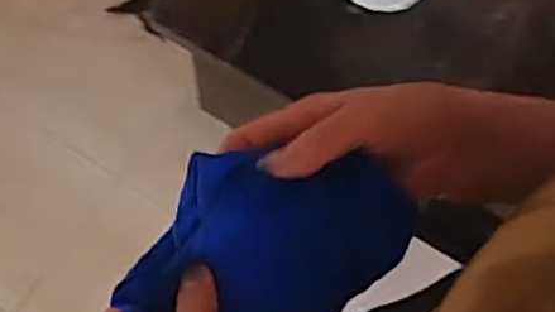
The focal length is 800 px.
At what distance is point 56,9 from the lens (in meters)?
1.361

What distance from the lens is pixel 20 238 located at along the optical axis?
1255 millimetres

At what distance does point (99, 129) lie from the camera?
132.1 cm

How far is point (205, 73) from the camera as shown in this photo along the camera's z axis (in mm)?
815

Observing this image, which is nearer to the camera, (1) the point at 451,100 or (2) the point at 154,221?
(1) the point at 451,100

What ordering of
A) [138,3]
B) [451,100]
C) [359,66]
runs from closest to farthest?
1. [451,100]
2. [359,66]
3. [138,3]

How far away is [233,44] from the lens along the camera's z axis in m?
0.737

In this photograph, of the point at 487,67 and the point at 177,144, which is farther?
the point at 177,144

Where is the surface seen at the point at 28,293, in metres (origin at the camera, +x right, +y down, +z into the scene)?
(-0.377, 0.208, 1.217)

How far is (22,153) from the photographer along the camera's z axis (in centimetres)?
130.4

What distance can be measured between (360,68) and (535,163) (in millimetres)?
317

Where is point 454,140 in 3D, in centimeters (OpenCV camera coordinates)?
(9.3, -0.8, 41.9)

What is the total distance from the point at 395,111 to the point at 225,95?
42.5 cm

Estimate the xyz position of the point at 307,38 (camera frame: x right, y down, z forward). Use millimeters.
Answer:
(28, -109, 734)

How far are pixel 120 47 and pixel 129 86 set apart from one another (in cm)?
7.0

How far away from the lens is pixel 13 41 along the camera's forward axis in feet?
4.399

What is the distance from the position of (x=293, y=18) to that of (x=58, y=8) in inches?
29.21

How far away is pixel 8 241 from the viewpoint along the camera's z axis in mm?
1250

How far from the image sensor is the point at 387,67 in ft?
2.385

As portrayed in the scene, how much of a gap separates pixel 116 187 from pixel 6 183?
17.4cm

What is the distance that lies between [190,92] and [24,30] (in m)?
0.299

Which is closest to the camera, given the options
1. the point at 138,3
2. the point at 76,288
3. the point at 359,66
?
the point at 359,66

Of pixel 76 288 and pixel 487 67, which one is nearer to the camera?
pixel 487 67
